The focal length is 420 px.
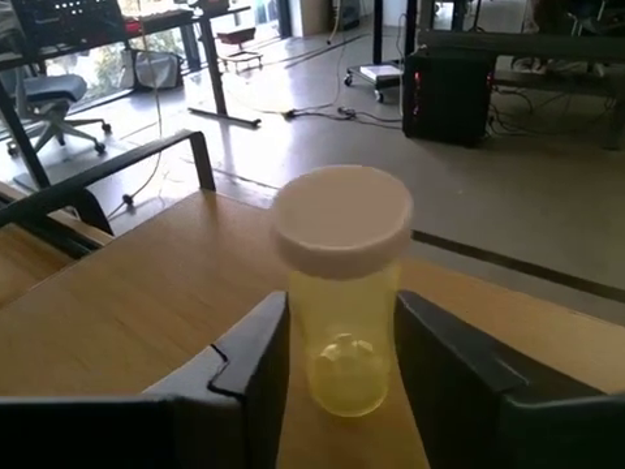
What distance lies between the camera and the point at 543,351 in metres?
0.124

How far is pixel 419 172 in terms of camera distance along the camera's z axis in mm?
2322

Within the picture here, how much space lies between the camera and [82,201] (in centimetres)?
49.9

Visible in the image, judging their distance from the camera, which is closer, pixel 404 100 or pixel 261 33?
pixel 404 100

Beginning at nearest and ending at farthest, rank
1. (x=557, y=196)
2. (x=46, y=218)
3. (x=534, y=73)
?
(x=46, y=218), (x=557, y=196), (x=534, y=73)

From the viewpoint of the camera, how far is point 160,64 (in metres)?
3.593

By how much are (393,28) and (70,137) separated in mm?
2809

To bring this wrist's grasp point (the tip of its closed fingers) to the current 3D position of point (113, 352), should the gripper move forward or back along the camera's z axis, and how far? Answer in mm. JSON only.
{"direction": "forward", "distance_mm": 29}

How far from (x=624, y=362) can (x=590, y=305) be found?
5.268 ft

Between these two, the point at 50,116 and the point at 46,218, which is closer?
the point at 46,218

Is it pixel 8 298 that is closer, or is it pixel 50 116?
pixel 8 298

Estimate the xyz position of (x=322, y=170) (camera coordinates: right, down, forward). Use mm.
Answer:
(2, -13, 83)

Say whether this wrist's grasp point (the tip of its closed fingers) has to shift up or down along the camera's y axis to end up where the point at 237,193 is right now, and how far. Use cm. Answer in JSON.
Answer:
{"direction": "up", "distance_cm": 23.8}

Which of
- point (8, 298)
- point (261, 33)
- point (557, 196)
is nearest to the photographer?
point (8, 298)

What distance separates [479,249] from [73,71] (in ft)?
10.666

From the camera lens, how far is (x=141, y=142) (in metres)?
2.935

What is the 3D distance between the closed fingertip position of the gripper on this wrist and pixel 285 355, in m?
0.027

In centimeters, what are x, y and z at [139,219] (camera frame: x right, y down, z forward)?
(-87.9, -7.6, 213.6)

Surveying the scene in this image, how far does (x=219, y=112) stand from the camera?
3206mm

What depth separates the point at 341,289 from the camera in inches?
3.07

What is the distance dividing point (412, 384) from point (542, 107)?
341.4cm

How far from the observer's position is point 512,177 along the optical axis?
221.0 cm

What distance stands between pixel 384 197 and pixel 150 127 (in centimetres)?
342.7

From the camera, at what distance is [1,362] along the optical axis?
0.449ft

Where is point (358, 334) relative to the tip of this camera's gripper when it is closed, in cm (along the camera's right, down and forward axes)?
(0.0, 0.2, -1.9)

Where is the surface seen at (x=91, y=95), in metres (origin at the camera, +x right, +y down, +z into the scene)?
(-1.811, -1.137, 3.419)

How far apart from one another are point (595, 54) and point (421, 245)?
5.260 ft
